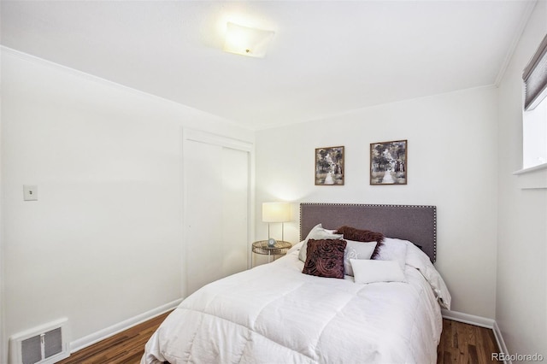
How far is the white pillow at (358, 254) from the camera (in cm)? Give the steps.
Edges: (352, 240), (352, 276)
Actual size ~ 32.1 cm
Size in the image = 276 - 240 = 36 px
Focal length ~ 270 px
Depth = focal length * actual size / size in the image = 270 * 32.1 / 36 = 240.8 cm
